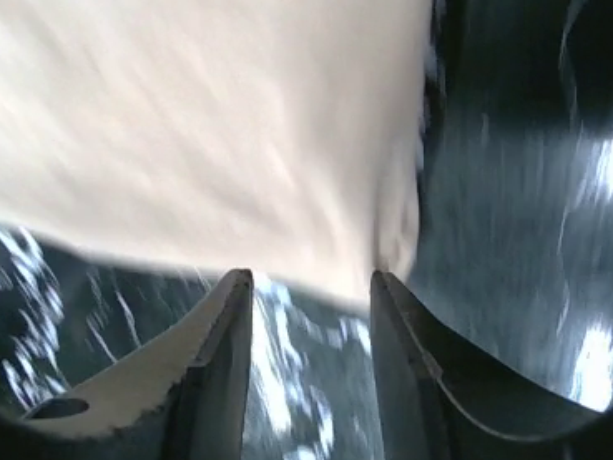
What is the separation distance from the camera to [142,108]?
20.5 centimetres

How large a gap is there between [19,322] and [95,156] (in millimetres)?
138

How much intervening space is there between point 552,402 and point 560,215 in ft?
0.344

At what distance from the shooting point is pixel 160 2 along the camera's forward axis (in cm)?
17.9

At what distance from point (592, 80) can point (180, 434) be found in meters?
0.125

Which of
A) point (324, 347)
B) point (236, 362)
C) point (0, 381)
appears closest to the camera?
point (236, 362)

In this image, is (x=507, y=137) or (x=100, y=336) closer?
(x=507, y=137)

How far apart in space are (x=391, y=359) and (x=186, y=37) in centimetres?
11.6

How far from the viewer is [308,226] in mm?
196

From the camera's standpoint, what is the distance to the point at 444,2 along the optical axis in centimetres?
15.3

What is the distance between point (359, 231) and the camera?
187 mm

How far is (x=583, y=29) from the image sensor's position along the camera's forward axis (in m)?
0.143

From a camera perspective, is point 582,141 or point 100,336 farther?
point 100,336

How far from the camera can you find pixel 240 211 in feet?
0.681

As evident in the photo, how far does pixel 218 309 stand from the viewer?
11.6 centimetres

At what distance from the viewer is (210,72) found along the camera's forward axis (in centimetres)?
18.5

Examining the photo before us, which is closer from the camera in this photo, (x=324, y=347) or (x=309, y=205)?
(x=309, y=205)

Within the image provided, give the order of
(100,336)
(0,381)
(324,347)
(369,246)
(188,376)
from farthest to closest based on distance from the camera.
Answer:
(0,381), (100,336), (324,347), (369,246), (188,376)

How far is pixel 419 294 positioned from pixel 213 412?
124 mm

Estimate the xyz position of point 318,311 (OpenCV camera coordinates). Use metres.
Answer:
(0.004, 0.028, 0.230)

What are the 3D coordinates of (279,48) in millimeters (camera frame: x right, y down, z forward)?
(-7, -48, 171)

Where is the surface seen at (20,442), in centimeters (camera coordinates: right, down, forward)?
(-1.8, 1.3, 4.1)
